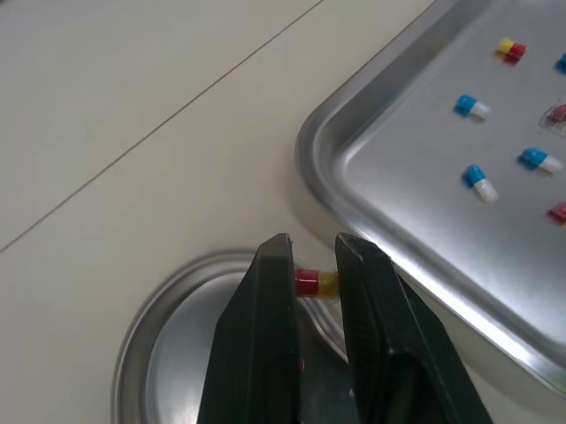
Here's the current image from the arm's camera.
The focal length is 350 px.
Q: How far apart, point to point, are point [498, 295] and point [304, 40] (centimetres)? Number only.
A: 22.2
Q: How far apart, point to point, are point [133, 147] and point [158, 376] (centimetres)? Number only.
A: 15.2
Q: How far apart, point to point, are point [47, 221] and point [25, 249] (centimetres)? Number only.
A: 2.1
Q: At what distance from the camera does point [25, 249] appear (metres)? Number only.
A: 0.215
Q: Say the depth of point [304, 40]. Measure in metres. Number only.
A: 0.271
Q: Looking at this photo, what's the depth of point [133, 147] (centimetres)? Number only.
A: 24.2
